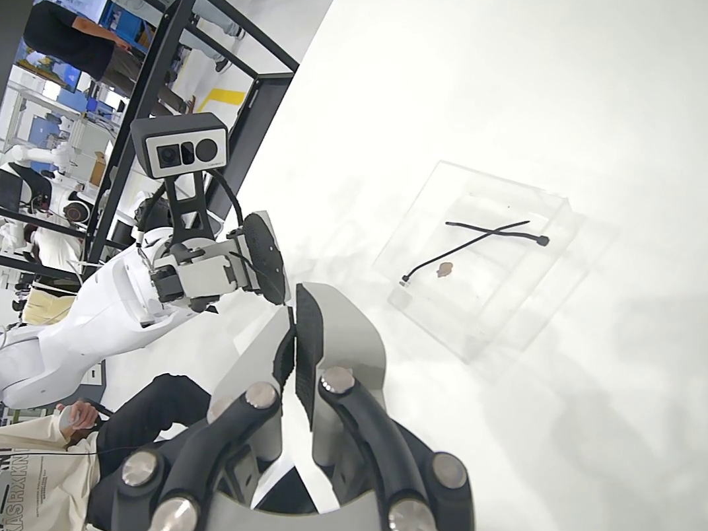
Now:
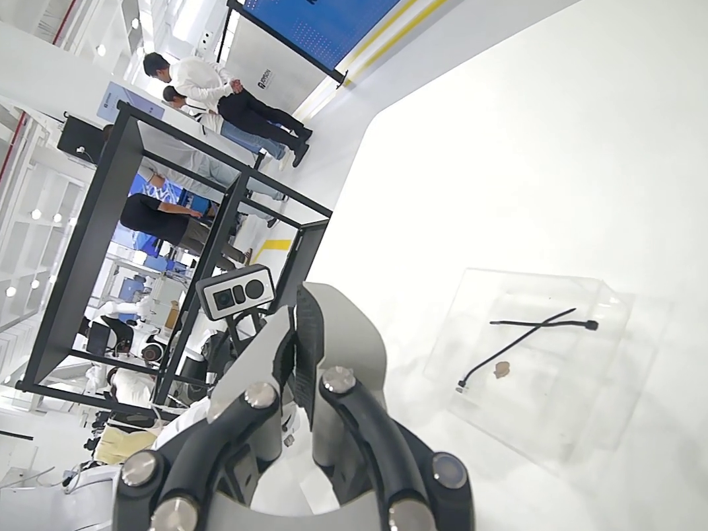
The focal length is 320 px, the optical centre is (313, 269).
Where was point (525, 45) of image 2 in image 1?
out of view
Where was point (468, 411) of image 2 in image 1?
[405, 303]
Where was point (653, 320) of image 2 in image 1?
[595, 248]
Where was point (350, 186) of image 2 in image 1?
[321, 37]
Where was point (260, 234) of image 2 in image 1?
[206, 79]
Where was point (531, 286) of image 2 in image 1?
[494, 193]
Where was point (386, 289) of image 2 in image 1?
[346, 172]
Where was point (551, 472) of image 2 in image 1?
[466, 360]
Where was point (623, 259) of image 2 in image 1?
[589, 183]
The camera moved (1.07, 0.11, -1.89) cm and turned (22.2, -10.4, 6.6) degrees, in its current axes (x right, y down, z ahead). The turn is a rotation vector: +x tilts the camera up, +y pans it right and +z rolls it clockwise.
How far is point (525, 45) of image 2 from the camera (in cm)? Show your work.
In image 1: out of view, so can't triangulate
Estimated depth ≈ 32.9 cm
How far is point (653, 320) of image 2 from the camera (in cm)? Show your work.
In image 1: (595, 248)
Lens distortion: too large to triangulate
Estimated depth ≈ 16.4 cm
